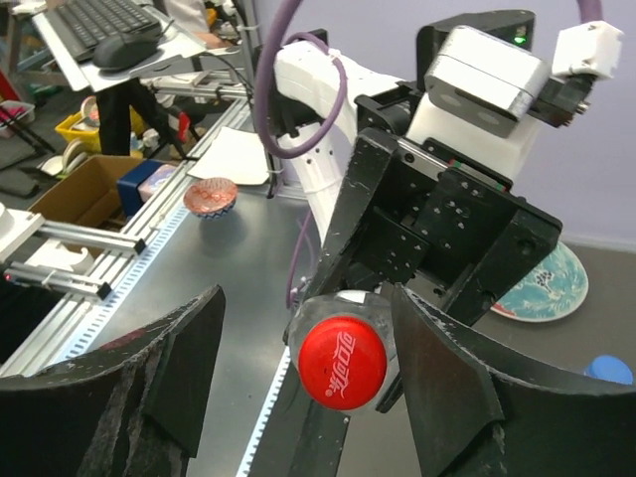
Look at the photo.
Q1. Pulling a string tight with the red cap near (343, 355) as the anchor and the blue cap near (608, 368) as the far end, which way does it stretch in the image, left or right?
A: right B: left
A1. A

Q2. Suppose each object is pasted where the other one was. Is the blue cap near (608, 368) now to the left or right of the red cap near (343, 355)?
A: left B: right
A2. A

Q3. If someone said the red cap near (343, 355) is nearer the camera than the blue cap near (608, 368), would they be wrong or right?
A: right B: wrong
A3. A

